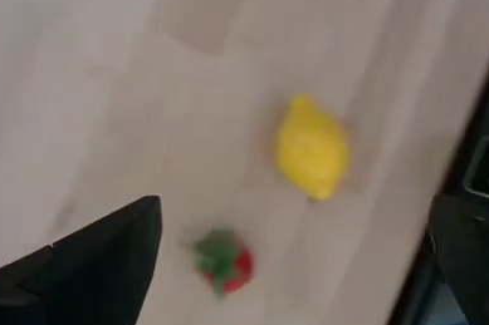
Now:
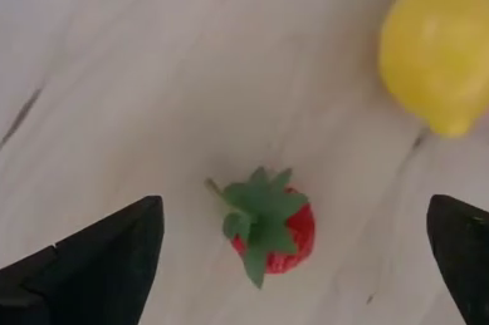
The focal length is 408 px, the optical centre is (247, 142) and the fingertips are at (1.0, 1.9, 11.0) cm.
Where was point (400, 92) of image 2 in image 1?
[288, 178]
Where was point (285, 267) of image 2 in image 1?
[236, 289]
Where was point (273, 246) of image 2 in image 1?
[228, 276]
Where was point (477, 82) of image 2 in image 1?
[327, 170]
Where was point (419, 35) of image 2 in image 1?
[295, 144]
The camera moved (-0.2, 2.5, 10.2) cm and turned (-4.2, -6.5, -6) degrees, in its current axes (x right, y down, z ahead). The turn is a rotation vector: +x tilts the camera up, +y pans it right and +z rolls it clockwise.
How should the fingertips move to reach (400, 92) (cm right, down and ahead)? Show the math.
In image 1: (288, 178)
Lens distortion: small
With the camera's turn undone = (288, 178) rotated by (4.2, 6.5, 6) degrees = (333, 155)
Parallax in x = 333 - 400 = -67 px
Pixels from centre = 333 - 247 = 86 px
Depth = (focal length × move right - pixels from centre × move ahead) / parallax = (408 × (-0.2) - 86 × 10.2) / (-67) = (-81.6 - 877.2) / (-67) = -958.8 / (-67) = 14.3 cm
Right of the camera = (x - centre x) × depth / focal length = (400 - 247) × 14.3 / 408 = 5.4 cm
Down from the camera = (y - centre y) × depth / focal length = (92 - 142) × 14.3 / 408 = -1.8 cm
Offset = (right, down, depth) - fingertips = (5.4, -1.8, 14.3) - (1.0, 1.9, 11.0) = (4.4, -3.7, 3.3) cm
Between the fingers? no
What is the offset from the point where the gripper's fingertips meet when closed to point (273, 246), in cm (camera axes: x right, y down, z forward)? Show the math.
In image 1: (228, 276)
Lens distortion: small, but the point shifts too little to triangulate reliably
Depth ≈ 14.4 cm
Right of the camera = (x - centre x) × depth / focal length = (273 - 247) × 14.4 / 408 = 0.9 cm
Down from the camera = (y - centre y) × depth / focal length = (246 - 142) × 14.4 / 408 = 3.7 cm
Offset = (right, down, depth) - fingertips = (0.9, 3.7, 14.4) - (1.0, 1.9, 11.0) = (-0.1, 1.8, 3.4) cm
Between the fingers? no
